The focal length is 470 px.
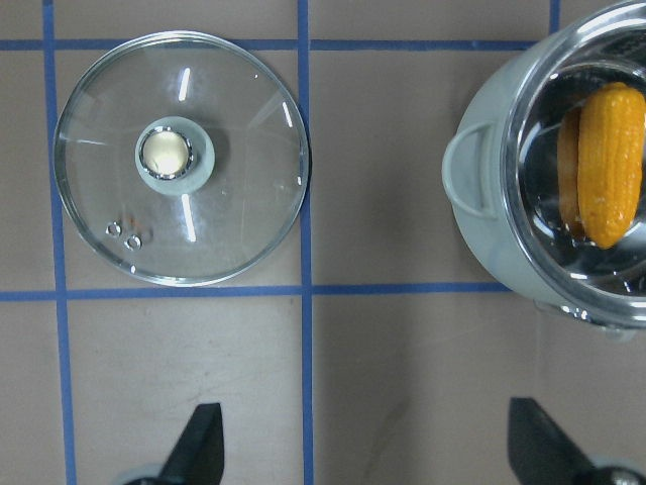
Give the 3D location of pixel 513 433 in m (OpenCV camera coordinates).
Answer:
(0.057, 0.059, 0.142)

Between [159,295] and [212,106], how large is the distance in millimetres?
190

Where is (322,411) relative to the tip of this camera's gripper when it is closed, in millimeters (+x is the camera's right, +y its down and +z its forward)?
(-17, 113, 312)

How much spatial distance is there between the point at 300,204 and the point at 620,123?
27.9 centimetres

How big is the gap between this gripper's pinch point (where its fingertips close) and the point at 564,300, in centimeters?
24.6

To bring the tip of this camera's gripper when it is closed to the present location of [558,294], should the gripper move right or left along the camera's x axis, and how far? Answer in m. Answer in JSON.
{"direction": "right", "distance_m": 0.157}

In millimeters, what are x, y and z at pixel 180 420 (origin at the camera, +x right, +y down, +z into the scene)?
(-148, 180, 468)

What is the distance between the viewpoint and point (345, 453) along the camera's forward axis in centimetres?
47.7

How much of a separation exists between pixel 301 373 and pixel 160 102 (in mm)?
296

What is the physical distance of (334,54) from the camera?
1.461 ft

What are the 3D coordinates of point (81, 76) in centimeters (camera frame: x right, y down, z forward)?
(-23.2, -15.6, 43.9)

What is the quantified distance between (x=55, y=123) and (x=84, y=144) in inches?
1.32

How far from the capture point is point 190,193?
0.451 meters

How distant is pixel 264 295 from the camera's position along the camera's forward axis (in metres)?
0.461

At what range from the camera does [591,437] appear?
48.5cm

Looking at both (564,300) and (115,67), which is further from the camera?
(115,67)

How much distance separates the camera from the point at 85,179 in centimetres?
44.6

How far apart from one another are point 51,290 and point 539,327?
1.591 ft

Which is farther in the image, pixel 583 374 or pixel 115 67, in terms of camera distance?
pixel 583 374

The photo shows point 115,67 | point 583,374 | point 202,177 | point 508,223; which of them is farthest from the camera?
point 583,374

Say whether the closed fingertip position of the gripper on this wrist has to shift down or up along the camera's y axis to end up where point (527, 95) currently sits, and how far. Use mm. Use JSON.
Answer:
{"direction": "up", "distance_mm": 161}

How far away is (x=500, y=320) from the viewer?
0.472 m

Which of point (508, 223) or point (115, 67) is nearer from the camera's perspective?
point (508, 223)

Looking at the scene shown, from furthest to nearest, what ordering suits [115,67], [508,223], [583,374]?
1. [583,374]
2. [115,67]
3. [508,223]

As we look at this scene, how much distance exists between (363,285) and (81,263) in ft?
0.906

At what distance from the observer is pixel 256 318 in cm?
46.3

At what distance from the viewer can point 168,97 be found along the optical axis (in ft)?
1.455
